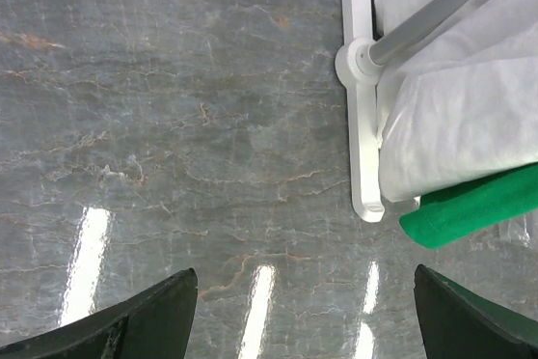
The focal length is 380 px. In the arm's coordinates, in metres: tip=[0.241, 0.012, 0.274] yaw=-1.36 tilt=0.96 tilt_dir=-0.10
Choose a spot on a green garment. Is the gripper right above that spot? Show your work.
Green garment: at (453, 212)
Going straight down, the gripper lands at: (204, 251)
Offset right in the image: about 0.085 m
Offset up in the image: about 0.028 m
Image right, in the arm's axes = (cos(yaw), sin(yaw)) = (cos(-1.36), sin(-1.36)) = (0.209, -0.978)
Image up, in the arm's axes = (-sin(yaw), cos(yaw)) = (0.978, 0.209)
Move = offset right * image right + offset up * image up = 0.085 * (0.209, -0.978) + 0.028 * (0.978, 0.209) = (0.045, -0.077) m
Goal = tip + move = (0.241, 0.012) + (0.045, -0.077) = (0.286, -0.065) m
Length of the move = sqrt(0.045^2 + (-0.077)^2) = 0.089 m
Lined up (within 0.02 m)? 0.089 >= 0.02, so no
